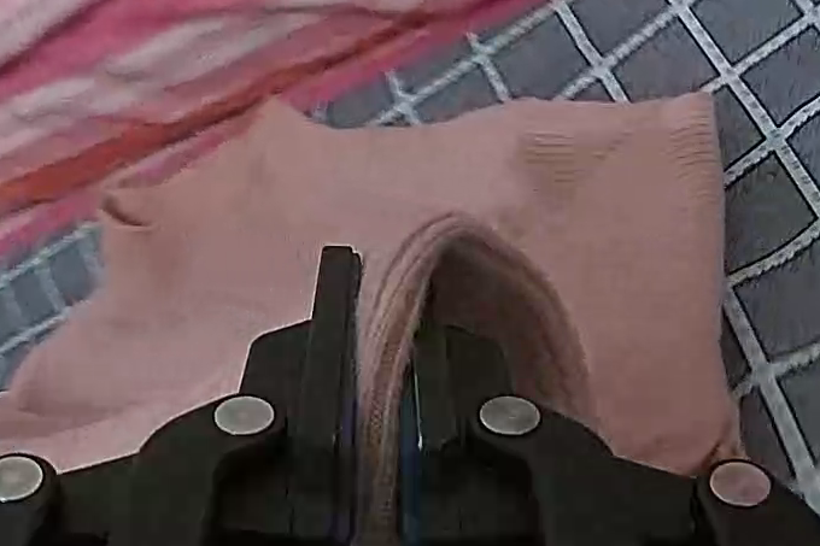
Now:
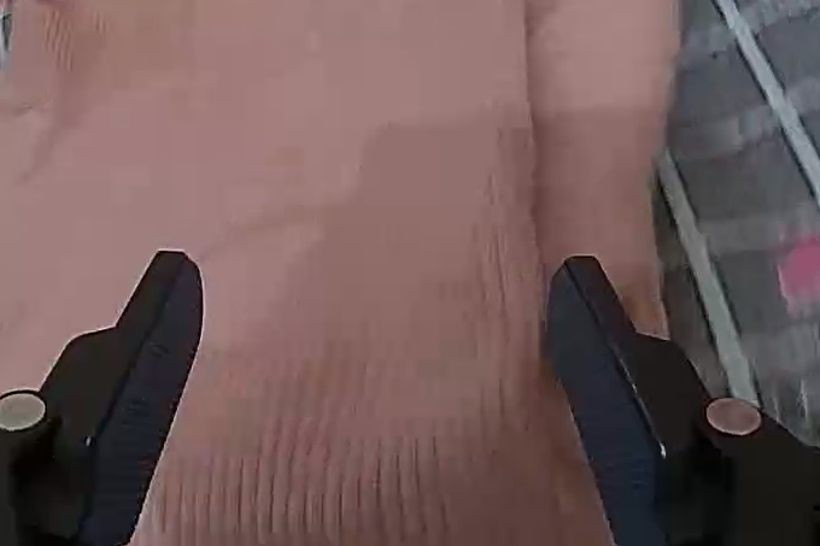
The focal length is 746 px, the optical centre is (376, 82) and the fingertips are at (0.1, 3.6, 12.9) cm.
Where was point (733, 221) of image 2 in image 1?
[795, 336]
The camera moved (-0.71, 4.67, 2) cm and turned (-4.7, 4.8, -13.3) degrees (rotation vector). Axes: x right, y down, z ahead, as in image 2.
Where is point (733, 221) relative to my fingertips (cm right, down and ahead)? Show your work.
Same point in image 1: (795, 336)
Lens distortion: too large to triangulate
Estimated depth ≈ 18.1 cm
Right of the camera ≈ 9.6 cm
Down from the camera ≈ 3.7 cm
From the fingertips = (right, down, depth) − fingertips = (9.6, 3.7, 18.1) − (0.1, 3.6, 12.9) = (9.5, 0.1, 5.2) cm
Is that point where the fingertips would close? no
